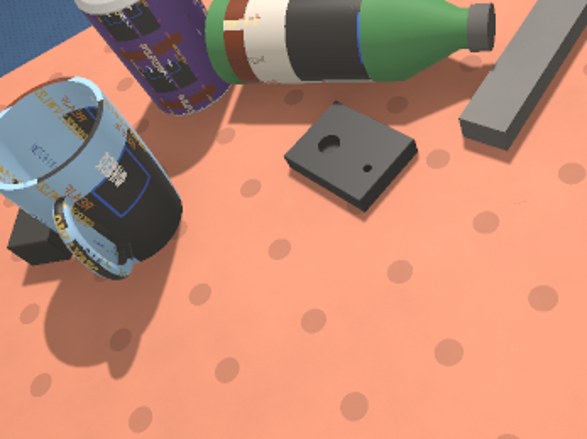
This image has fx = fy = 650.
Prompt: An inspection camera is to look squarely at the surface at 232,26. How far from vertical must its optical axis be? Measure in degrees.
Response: 31

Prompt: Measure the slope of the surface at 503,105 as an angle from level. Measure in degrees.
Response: 0

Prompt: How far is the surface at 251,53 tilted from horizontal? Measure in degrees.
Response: 65

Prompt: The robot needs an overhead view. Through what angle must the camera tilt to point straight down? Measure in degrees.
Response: 39

